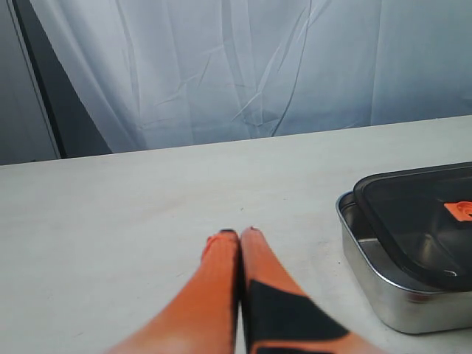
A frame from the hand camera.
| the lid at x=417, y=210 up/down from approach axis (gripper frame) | down 12.9cm |
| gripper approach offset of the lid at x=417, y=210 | 27.3cm |
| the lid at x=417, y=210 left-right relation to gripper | right |
